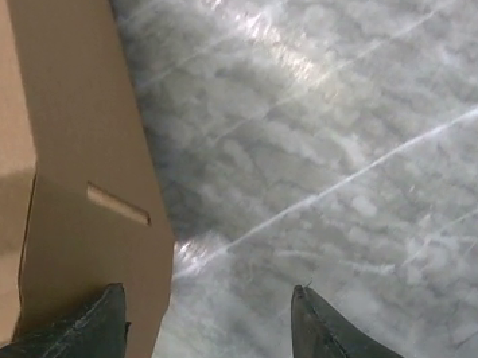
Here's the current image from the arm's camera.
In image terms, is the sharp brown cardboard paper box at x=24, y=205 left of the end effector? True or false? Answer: true
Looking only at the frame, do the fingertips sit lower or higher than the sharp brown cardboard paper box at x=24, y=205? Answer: lower
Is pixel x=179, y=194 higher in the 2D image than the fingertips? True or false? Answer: true
